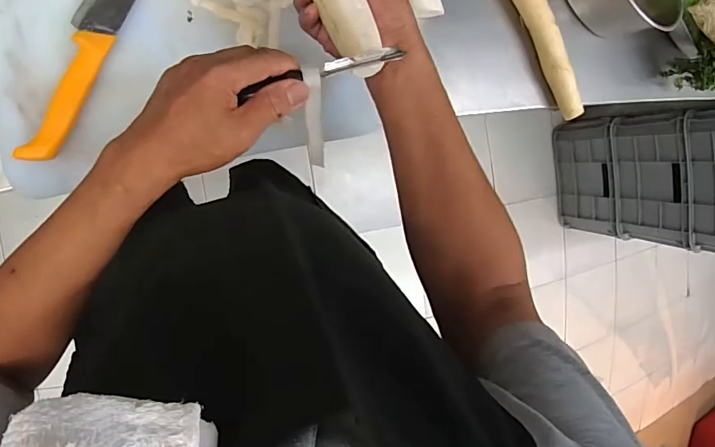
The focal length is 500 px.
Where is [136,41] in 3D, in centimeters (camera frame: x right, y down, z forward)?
(-19.8, -17.3, 40.7)

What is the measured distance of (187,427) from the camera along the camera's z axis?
0.16 m

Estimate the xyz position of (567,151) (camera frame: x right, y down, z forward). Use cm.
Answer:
(71.7, -23.5, 154.3)

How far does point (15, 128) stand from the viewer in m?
0.38

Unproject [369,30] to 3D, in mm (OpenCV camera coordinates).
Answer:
(15, -149, 367)

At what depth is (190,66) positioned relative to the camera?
30.9cm

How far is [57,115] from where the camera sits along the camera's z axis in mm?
378

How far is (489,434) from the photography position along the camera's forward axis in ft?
0.72

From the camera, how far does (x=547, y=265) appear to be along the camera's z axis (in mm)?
1673

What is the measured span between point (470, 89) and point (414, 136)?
226 millimetres

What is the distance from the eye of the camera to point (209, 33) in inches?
17.23

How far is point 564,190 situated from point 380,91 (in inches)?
54.33

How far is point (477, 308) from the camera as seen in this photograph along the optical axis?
0.37 meters

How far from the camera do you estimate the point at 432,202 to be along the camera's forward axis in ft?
1.26
